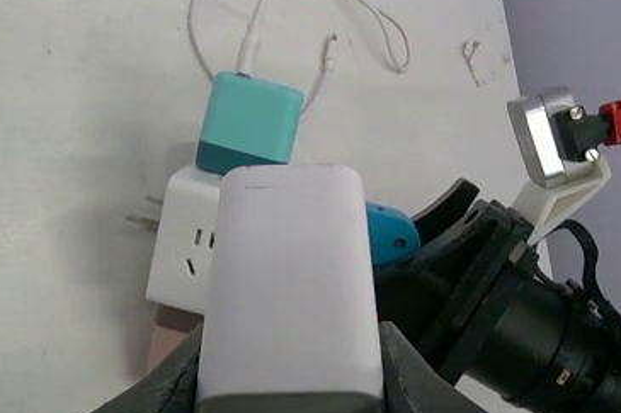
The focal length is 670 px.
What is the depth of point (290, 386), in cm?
10.2
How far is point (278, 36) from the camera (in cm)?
43.5
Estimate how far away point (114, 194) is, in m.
0.33
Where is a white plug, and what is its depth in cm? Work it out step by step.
Pixel: (181, 265)
Edges: (174, 307), (199, 170)
Size in the image = √((199 − 174)² + (307 − 170)²) = 139 px
Physical size ≈ 6.4 cm
Depth = focal length × physical size ÷ size in the image = 670 × 6.4 ÷ 139 = 30.8 cm
